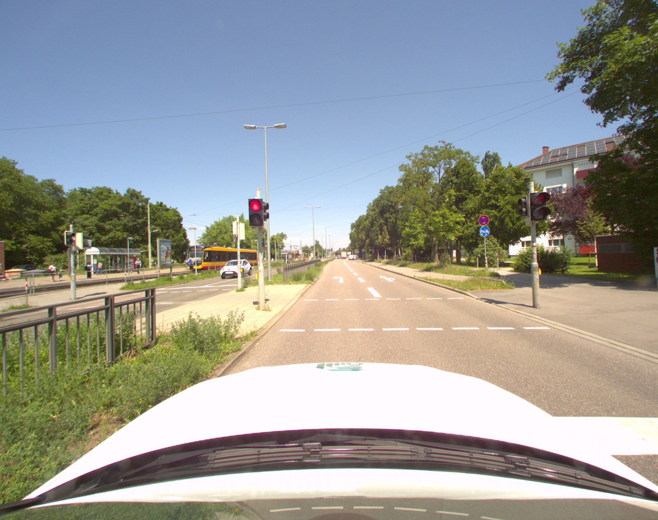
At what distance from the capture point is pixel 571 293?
356 inches

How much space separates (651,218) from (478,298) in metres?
7.93

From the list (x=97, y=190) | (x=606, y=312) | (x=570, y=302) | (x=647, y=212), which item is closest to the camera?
(x=606, y=312)

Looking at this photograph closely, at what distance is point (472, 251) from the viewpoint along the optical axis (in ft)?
101

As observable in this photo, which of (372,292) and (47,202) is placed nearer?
(372,292)

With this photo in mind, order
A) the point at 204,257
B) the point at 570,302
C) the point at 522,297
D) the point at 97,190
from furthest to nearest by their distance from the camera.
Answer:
1. the point at 97,190
2. the point at 204,257
3. the point at 522,297
4. the point at 570,302

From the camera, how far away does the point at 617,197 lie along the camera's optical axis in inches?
444

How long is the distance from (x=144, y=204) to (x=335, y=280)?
53.1 meters

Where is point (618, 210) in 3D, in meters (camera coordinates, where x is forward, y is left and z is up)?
(12.40, -12.90, 2.16)

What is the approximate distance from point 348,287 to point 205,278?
49.7 ft

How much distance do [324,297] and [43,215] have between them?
80.3 metres

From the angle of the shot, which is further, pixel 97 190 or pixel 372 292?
pixel 97 190

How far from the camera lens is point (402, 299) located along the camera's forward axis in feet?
31.6

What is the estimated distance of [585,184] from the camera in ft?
40.3

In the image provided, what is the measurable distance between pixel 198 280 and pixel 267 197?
10.8 m

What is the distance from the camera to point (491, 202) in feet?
93.5

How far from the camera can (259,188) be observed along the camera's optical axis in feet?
26.1

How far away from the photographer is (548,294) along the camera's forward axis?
902 centimetres

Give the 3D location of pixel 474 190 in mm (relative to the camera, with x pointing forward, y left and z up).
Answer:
(35369, -18252, 8662)

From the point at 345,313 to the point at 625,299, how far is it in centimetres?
758

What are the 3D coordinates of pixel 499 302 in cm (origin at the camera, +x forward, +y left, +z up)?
(851, -514, -127)

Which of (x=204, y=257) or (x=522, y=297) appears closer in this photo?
(x=522, y=297)

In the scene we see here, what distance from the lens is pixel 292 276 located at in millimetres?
15739
